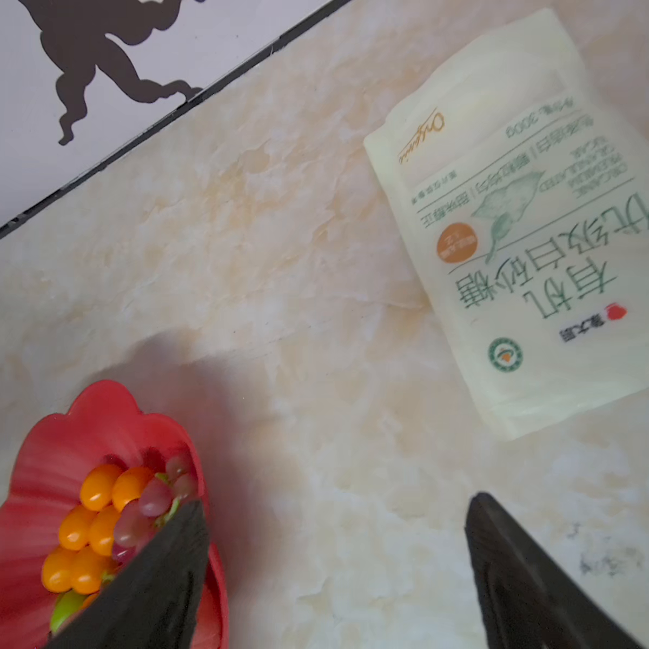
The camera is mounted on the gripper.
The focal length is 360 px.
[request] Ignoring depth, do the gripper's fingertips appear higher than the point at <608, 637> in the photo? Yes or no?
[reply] yes
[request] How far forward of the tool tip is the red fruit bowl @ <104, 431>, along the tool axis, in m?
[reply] 0.163 meters
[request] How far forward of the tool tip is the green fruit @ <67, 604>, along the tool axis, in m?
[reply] 0.094 meters
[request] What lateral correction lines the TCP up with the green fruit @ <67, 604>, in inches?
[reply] 8.1 inches to the left
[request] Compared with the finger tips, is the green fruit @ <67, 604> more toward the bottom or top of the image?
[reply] bottom
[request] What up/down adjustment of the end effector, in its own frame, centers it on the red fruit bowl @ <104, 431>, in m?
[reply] 0.130 meters down
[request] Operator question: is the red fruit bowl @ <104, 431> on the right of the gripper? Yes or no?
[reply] no
